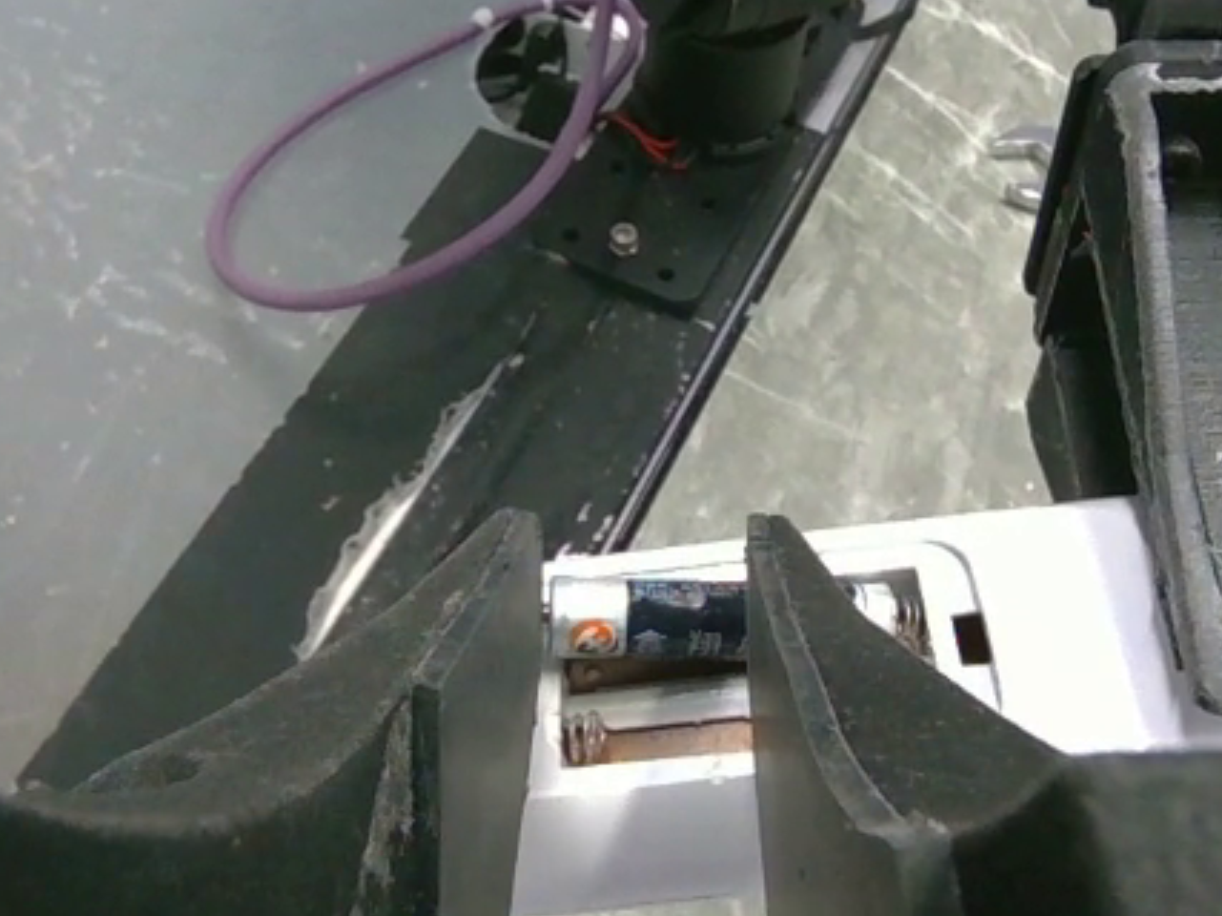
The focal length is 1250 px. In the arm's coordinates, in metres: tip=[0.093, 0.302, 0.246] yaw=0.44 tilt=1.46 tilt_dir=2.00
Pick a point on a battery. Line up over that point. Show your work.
Battery: pixel (659, 619)
Where the gripper would land: (636, 563)
Gap right in the picture ≈ 0.003 m
Gap up in the picture ≈ -0.007 m
Picture right, in the arm's axes = (cos(yaw), sin(yaw)) = (cos(0.44), sin(0.44)) = (0.905, 0.426)
Picture up, in the arm's axes = (-sin(yaw), cos(yaw)) = (-0.426, 0.905)
Move = gap right × picture right + gap up × picture up = 0.003 × (0.905, 0.426) + (-0.007) × (-0.426, 0.905) = (0.006, -0.005) m
Goal = tip + move = (0.093, 0.302) + (0.006, -0.005) = (0.099, 0.297) m
Distance to move = √(0.006² + (-0.005)²) = 0.008 m
Lined up to begin with (within 0.02 m)? 0.008 < 0.02, so yes
